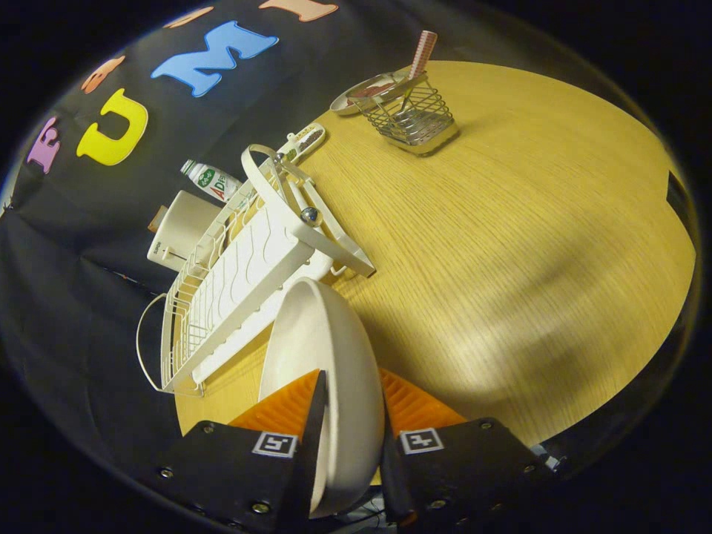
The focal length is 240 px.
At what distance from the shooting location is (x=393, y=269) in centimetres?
20.2

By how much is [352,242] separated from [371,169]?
0.14m

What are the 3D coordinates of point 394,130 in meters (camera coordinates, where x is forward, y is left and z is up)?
(0.220, -0.042, 0.169)

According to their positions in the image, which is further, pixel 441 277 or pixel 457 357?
pixel 441 277

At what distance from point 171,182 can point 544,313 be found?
0.91 meters

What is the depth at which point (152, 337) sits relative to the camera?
653 mm

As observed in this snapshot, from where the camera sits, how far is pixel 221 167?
2.065 ft

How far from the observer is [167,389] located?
251mm

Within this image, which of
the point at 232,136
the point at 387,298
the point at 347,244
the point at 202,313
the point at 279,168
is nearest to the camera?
the point at 387,298

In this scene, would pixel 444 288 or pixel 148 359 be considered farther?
pixel 148 359

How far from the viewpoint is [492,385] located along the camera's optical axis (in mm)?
114

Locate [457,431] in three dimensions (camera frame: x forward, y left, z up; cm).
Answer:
(6.1, -3.7, -6.5)

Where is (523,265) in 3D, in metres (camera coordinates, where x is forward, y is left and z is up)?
(0.136, -0.113, 0.002)

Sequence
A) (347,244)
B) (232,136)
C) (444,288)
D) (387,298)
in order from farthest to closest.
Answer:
(232,136)
(347,244)
(387,298)
(444,288)

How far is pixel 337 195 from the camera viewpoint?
0.30 metres

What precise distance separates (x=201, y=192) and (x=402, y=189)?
0.71m

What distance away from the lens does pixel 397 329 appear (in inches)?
6.90

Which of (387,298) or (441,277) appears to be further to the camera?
(387,298)

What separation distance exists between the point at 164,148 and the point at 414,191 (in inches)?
30.62

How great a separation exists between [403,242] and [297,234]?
4.03 inches

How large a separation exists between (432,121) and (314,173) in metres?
0.22

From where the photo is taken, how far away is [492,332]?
0.13 metres

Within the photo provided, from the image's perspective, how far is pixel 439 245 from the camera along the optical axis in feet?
0.61
